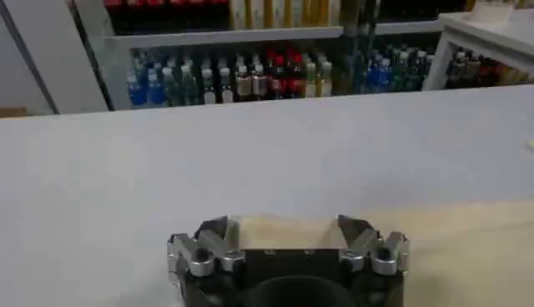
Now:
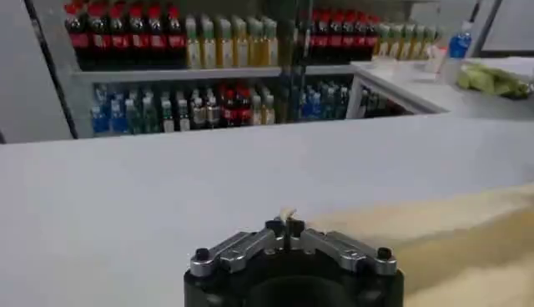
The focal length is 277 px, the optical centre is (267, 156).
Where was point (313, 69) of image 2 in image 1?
[385, 27]
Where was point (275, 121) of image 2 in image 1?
[332, 93]
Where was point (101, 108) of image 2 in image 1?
[138, 78]
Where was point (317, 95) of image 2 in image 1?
[386, 61]
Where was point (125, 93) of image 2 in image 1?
[164, 60]
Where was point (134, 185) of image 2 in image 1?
[132, 191]
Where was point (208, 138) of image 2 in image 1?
[251, 112]
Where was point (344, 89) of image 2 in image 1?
[421, 53]
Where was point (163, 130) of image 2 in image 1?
[203, 102]
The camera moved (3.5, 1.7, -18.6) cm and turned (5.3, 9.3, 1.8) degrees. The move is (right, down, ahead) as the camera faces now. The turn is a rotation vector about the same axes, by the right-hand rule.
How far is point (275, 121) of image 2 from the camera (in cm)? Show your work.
Same point in image 1: (332, 93)
Lens distortion: small
With the camera's turn undone = (332, 93) rotated by (-5.3, -9.3, -1.8) degrees = (284, 119)
Shift in x = 284 - 275 = 9 px, too small to triangulate
Depth ≈ 149.2 cm
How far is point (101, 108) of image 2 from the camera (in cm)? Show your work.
Same point in image 1: (138, 78)
Lens distortion: small
With the camera's turn undone = (138, 78) rotated by (-5.3, -9.3, -1.8) degrees = (80, 104)
Shift in x = 80 - 101 = -21 px
Pixels from centre = 80 - 267 = -187 px
Depth = (focal length · move right - pixels from centre · move ahead) / shift = (277 · 3.5 - (-187) · (-18.6)) / (-21) = (969.5 - 3478.2) / (-21) = -2508.7 / (-21) = 119.5 cm
